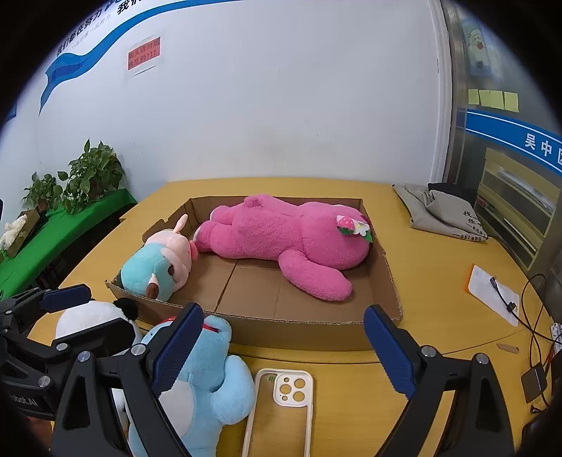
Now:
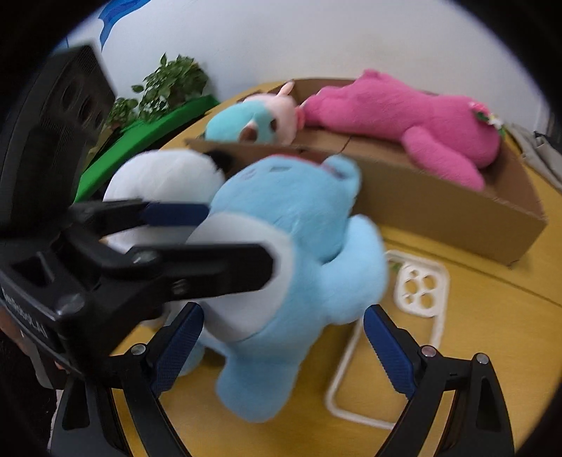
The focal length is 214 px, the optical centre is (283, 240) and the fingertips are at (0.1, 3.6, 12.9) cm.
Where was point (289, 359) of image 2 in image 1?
[206, 446]
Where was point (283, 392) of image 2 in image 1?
out of view
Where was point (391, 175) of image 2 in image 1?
[251, 324]
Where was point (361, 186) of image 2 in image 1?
[232, 334]
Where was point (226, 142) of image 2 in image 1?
[136, 295]
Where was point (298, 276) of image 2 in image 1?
[197, 405]
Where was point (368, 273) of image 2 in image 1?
[238, 396]
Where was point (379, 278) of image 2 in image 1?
[246, 398]
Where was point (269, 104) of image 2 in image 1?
[166, 249]
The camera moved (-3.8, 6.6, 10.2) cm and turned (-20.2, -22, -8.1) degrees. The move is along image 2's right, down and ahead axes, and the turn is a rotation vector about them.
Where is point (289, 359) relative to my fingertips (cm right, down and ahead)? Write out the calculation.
Same point in image 1: (206, 446)
Lens distortion: too large to triangulate
Depth ~ 11.4 cm
Right of the camera ~ 0.4 cm
Down from the camera ~ 7.1 cm
From the fingertips = (right, down, depth) - fingertips = (0.4, 7.1, 11.4) - (0.1, 3.6, 12.9) = (0.3, 3.5, -1.5) cm
Would the fingertips close on that exact spot? no
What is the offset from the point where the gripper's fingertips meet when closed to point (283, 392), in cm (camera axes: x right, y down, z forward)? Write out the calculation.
Same point in image 1: out of view, so can't triangulate
Depth ~ 11.1 cm
Right of the camera ~ 0.0 cm
Down from the camera ~ 9.6 cm
From the fingertips = (right, down, depth) - fingertips = (0.0, 9.6, 11.1) - (0.1, 3.6, 12.9) = (-0.1, 6.0, -1.8) cm
Would the fingertips close on that exact spot? no
